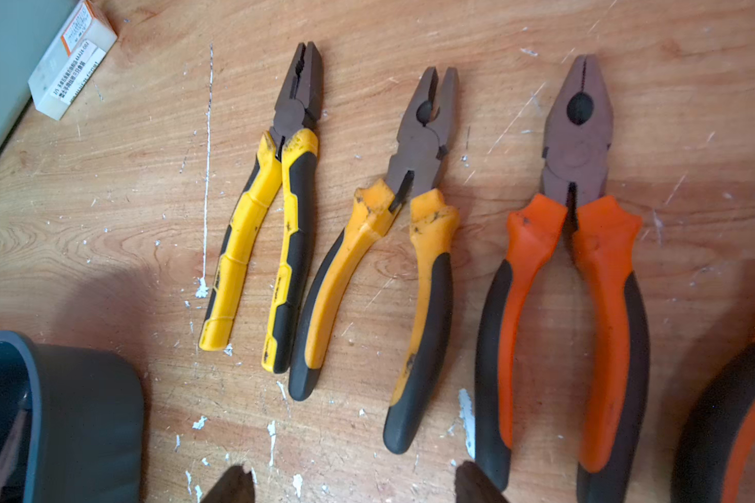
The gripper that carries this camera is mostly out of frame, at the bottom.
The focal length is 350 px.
How deep is the long-nosed orange-and-black-handled steel pliers @ [582, 117] relative to the fingertips, in the gripper's pointing direction, in centimetres? ~9 cm
In the wrist camera's image, what's the vertical gap between the long-nosed orange-and-black-handled steel pliers @ [582, 117] and the gripper's pointing direction, in centimetres? Up by 8 cm
Is the long-nosed orange-and-black-handled steel pliers @ [582, 117] left or right of the robot hand? Right
